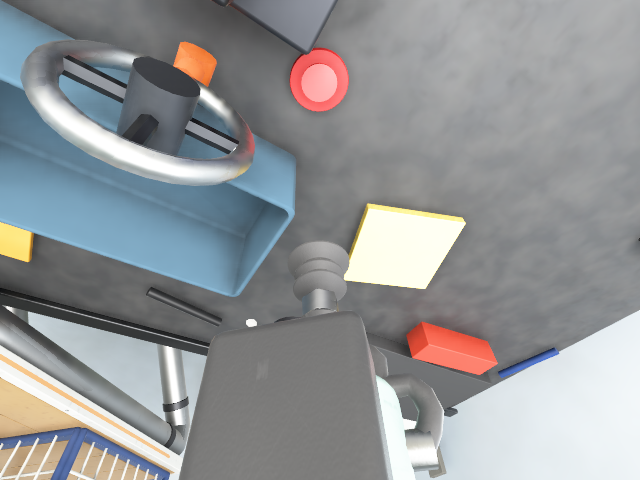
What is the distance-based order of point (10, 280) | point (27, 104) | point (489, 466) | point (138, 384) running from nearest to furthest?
point (27, 104) → point (10, 280) → point (489, 466) → point (138, 384)

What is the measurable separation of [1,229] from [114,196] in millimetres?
187

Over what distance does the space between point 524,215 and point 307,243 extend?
453 millimetres

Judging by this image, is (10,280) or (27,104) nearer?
(27,104)

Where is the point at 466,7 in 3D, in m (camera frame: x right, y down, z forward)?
(0.134, -0.213, 0.307)

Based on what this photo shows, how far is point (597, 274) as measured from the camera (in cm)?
56.2

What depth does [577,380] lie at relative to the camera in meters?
1.20

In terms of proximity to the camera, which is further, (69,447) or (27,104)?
(69,447)

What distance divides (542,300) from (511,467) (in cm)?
106.0

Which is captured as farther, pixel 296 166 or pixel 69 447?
pixel 69 447

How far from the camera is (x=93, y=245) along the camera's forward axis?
1.117ft

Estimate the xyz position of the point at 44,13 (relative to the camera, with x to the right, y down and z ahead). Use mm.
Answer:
(-244, -201, 298)

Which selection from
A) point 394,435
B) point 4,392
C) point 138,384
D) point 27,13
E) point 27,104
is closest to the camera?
point 394,435

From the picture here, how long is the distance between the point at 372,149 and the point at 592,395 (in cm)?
130.8

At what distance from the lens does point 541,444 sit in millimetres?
1218

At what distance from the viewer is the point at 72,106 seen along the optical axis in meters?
0.17

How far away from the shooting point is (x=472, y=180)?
1.412 ft

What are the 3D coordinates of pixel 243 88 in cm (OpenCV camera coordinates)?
(-7.9, -15.6, 34.6)

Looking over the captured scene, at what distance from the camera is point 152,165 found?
0.578 feet

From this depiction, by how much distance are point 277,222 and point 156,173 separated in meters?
0.17

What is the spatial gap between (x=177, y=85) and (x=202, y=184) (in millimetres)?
64

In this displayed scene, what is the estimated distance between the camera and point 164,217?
0.42 metres

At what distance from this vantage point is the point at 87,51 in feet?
0.70
